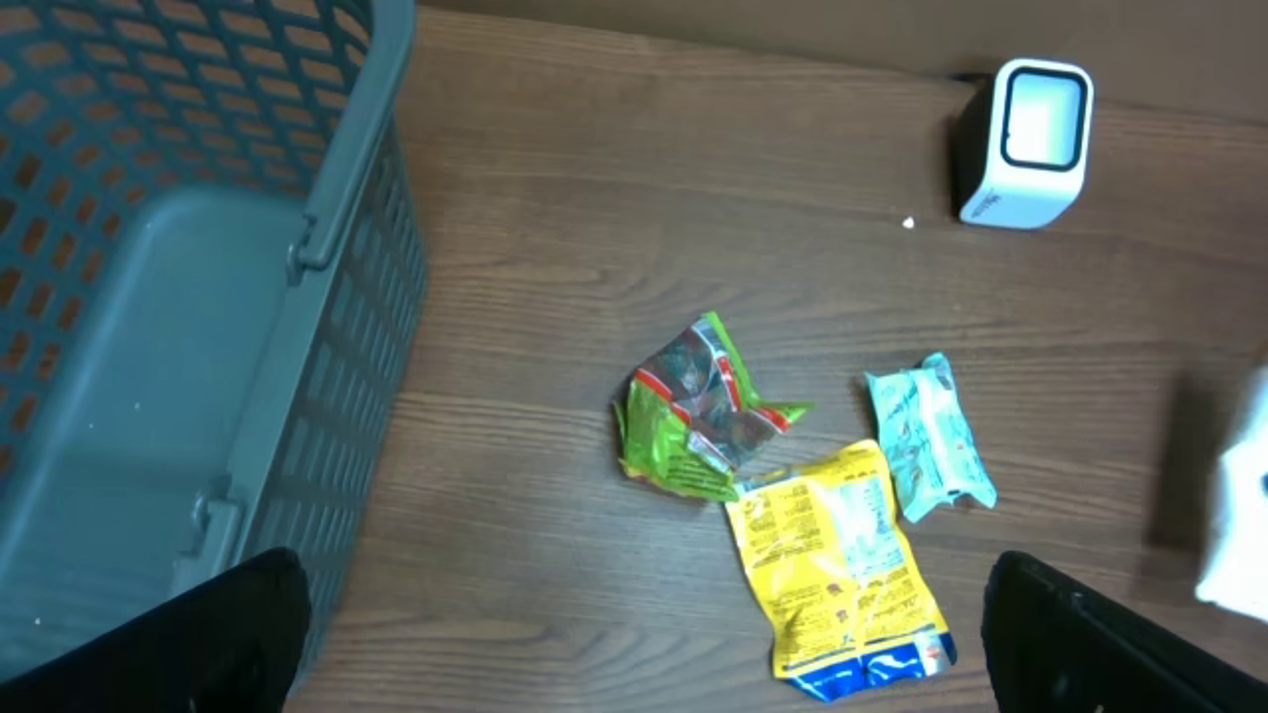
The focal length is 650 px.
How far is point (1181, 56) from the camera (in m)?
0.596
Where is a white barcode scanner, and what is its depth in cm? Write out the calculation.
Location: (1023, 127)
Endpoints: (1011, 226), (1028, 61)
Size in pixels = √((1028 − 1011)² + (226 − 61)²) = 166 px
Physical size ≈ 13.9 cm
Depth = focal length × physical size ÷ size in pixels = 650 × 13.9 ÷ 166 = 54.4 cm
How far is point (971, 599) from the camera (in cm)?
9.0
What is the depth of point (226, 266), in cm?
50.1
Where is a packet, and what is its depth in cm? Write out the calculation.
Location: (843, 595)
Endpoints: (761, 606), (910, 553)
Size in pixels = √((910 − 761)² + (606 − 553)²) = 158 px
Physical size ≈ 12.5 cm
Depth = focal length × physical size ÷ size in pixels = 650 × 12.5 ÷ 158 = 51.4 cm
